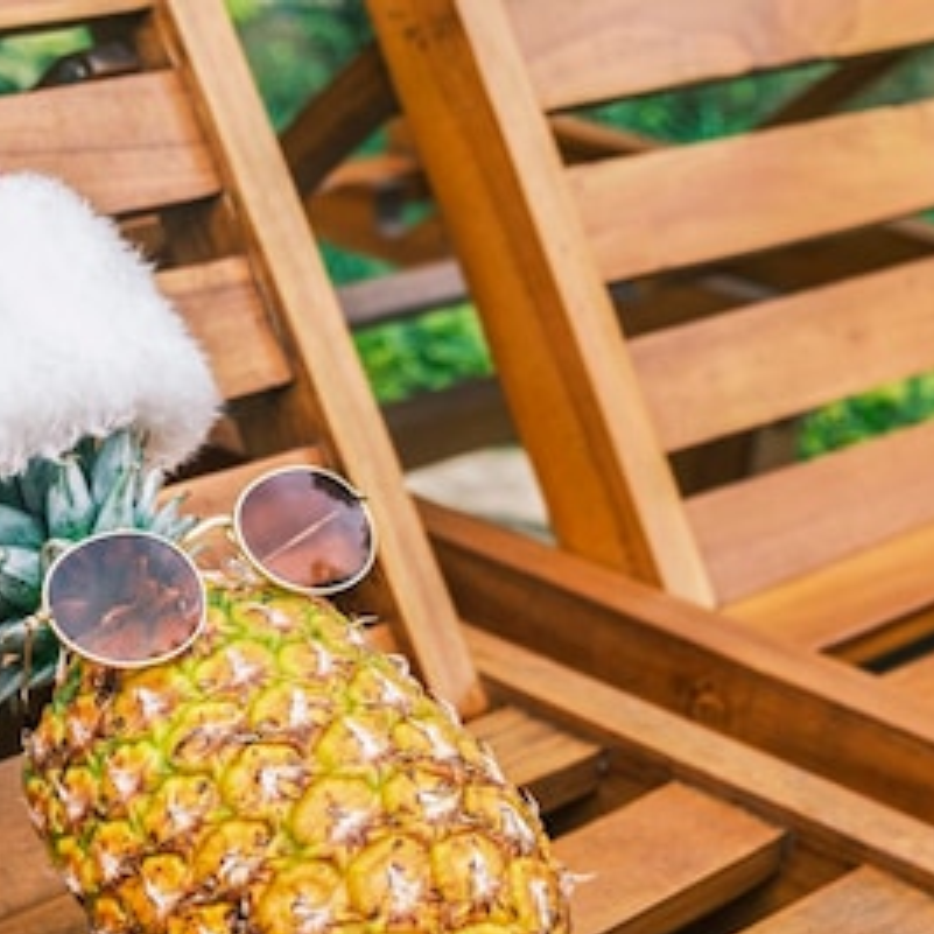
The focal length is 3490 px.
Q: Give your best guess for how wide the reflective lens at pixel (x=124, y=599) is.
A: 53 millimetres
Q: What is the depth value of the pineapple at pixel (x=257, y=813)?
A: 1148 millimetres
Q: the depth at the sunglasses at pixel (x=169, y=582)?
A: 1194 millimetres
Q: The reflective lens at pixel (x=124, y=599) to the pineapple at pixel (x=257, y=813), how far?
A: 94 millimetres
